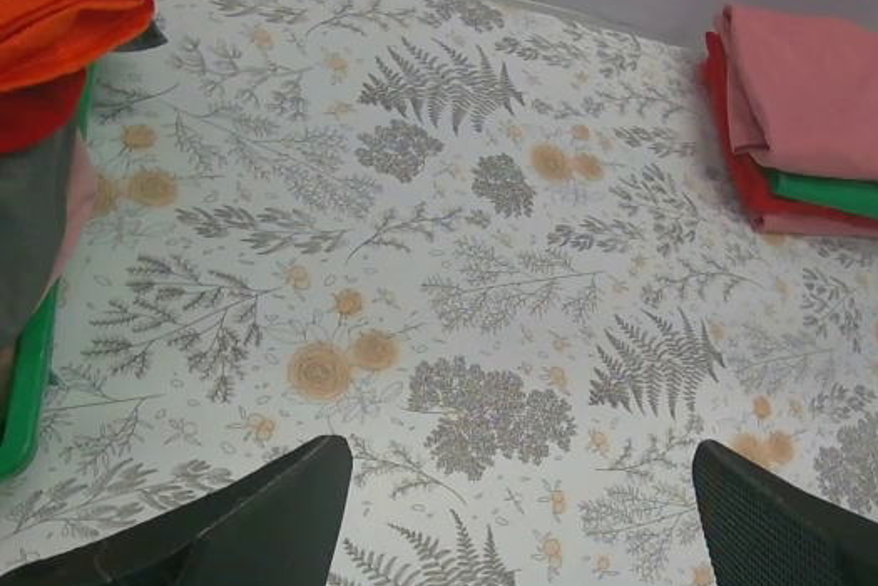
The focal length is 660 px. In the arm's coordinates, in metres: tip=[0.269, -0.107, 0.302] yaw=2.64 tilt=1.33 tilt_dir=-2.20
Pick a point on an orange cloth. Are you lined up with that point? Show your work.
Orange cloth: pixel (64, 14)
Where the gripper would land if lowered vertically: (301, 580)
Gap right in the picture ≈ -0.147 m
Gap up in the picture ≈ 0.190 m
Picture right, in the arm's axes = (cos(yaw), sin(yaw)) = (cos(2.64), sin(2.64)) = (-0.877, 0.481)
Picture up, in the arm's axes = (-sin(yaw), cos(yaw)) = (-0.481, -0.877)
Move = gap right × picture right + gap up × picture up = -0.147 × (-0.877, 0.481) + 0.190 × (-0.481, -0.877) = (0.038, -0.237) m
Goal = tip + move = (0.269, -0.107) + (0.038, -0.237) = (0.307, -0.344) m
Distance to move = √(0.038² + (-0.237)²) = 0.240 m
Lined up (within 0.02 m)? 0.240 ≥ 0.02, so no
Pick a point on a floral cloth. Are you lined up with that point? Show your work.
Floral cloth: pixel (428, 225)
Where the gripper would land if lowered vertically: (301, 580)
Gap right in the picture ≈ 0.058 m
Gap up in the picture ≈ 0.264 m
Picture right, in the arm's axes = (cos(yaw), sin(yaw)) = (cos(2.64), sin(2.64)) = (-0.877, 0.481)
Picture up, in the arm's axes = (-sin(yaw), cos(yaw)) = (-0.481, -0.877)
Move = gap right × picture right + gap up × picture up = 0.058 × (-0.877, 0.481) + 0.264 × (-0.481, -0.877) = (-0.178, -0.204) m
Goal = tip + move = (0.269, -0.107) + (-0.178, -0.204) = (0.091, -0.311) m
Distance to move = √((-0.178)² + (-0.204)²) = 0.271 m
Lined up (within 0.02 m)? 0.271 ≥ 0.02, so no
